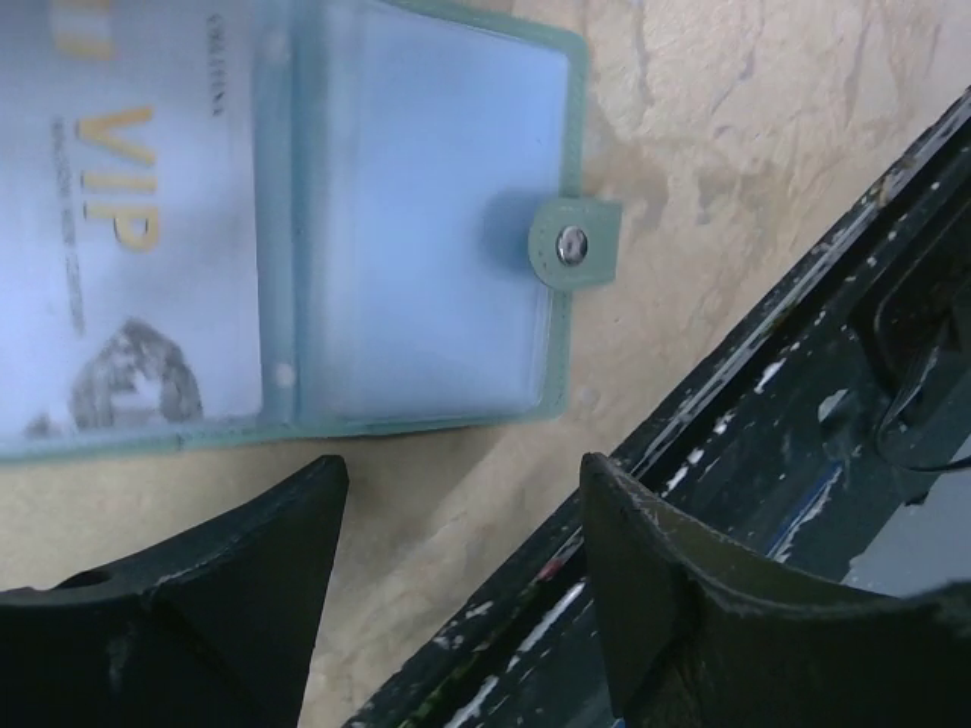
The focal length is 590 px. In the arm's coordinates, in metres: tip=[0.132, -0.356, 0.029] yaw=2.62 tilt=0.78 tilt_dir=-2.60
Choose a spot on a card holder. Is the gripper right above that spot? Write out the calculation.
Card holder: pixel (430, 238)
Spot straight below the gripper: (434, 448)
Gap right in the image ≈ -0.002 m
Gap up in the image ≈ 0.056 m
Image right, in the arm's axes = (cos(yaw), sin(yaw)) = (cos(2.62), sin(2.62)) = (-0.867, 0.498)
Image up, in the arm's axes = (-sin(yaw), cos(yaw)) = (-0.498, -0.867)
Move = gap right × image right + gap up × image up = -0.002 × (-0.867, 0.498) + 0.056 × (-0.498, -0.867) = (-0.026, -0.050) m
Goal = tip + move = (0.132, -0.356) + (-0.026, -0.050) = (0.106, -0.406) m
Length of the move = √((-0.026)² + (-0.050)²) = 0.056 m
Lined up (within 0.02 m)? 0.056 ≥ 0.02, so no
